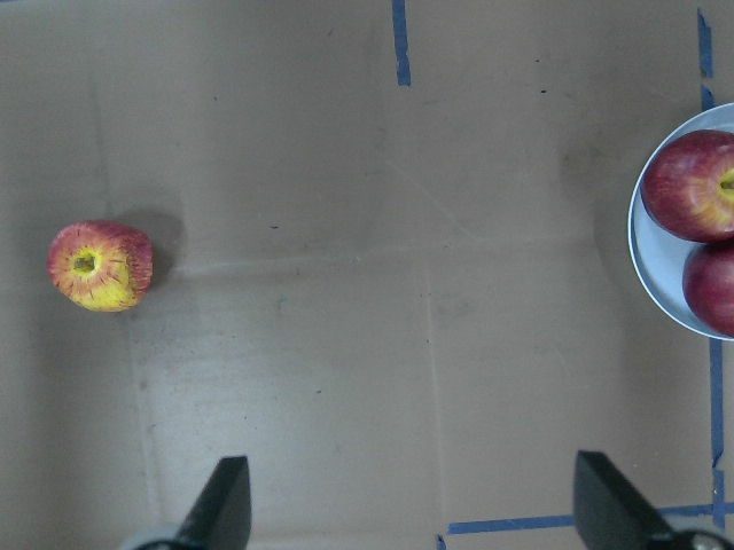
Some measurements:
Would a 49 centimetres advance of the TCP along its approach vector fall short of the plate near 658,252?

no

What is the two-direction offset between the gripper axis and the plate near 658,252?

The gripper should go 8.4 inches right and 2.0 inches up.

